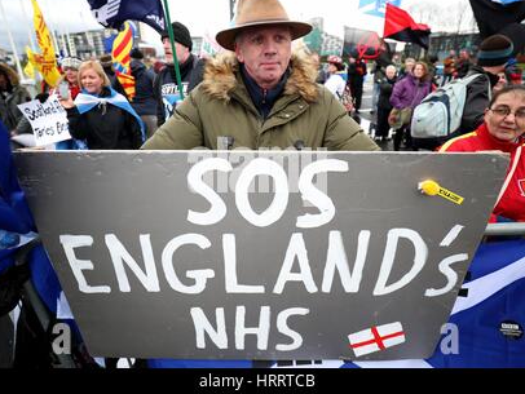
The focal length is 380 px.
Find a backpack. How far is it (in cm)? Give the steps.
Pixel: (441, 111)
Edges: (419, 138), (475, 74)
Span in the image = sqrt((475 - 419)^2 + (138 - 74)^2) = 85 px
Physical span ≈ 41.9 cm
Distance from the camera = focal length * physical span / span in the image = 380 * 41.9 / 85 = 187.3 cm
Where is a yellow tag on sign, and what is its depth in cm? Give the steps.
Pixel: (439, 191)
Edges: (419, 184), (462, 200)
Span in the image = sqrt((462 - 419)^2 + (200 - 184)^2) = 46 px
Physical span ≈ 9.9 cm
Distance from the camera = focal length * physical span / span in the image = 380 * 9.9 / 46 = 81.8 cm
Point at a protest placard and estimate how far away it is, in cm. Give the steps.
Pixel: (260, 247)
Edges: (47, 247), (473, 247)
Span in the image = 473 - 47 = 426 px
Physical span ≈ 99.7 cm
Distance from the camera = focal length * physical span / span in the image = 380 * 99.7 / 426 = 88.9 cm
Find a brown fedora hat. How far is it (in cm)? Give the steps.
Pixel: (259, 16)
Edges: (217, 32), (310, 25)
Span in the image = sqrt((310 - 217)^2 + (32 - 25)^2) = 93 px
Physical span ≈ 27.5 cm
Distance from the camera = focal length * physical span / span in the image = 380 * 27.5 / 93 = 112.4 cm
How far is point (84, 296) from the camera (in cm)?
93.7
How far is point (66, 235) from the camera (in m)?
0.87
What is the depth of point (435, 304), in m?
0.95
